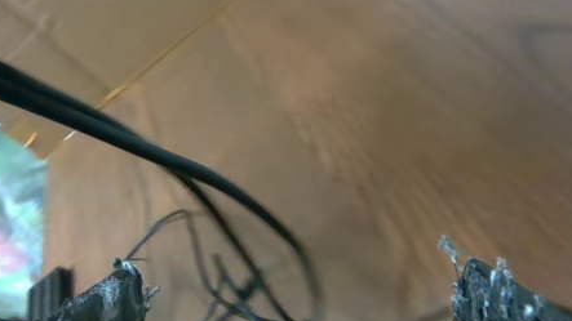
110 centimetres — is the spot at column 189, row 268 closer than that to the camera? Yes.
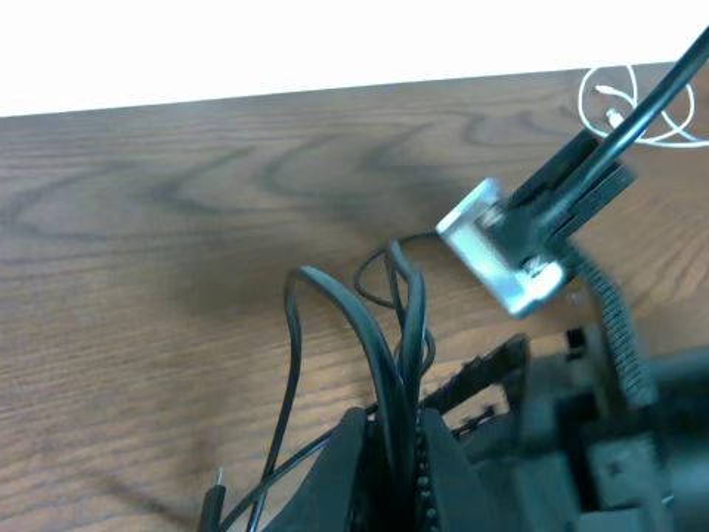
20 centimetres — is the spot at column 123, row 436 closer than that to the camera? No.
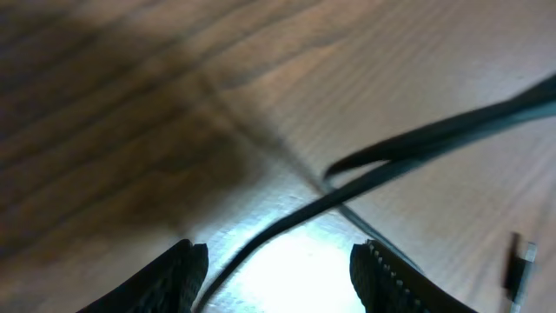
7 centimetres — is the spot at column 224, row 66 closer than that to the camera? No.
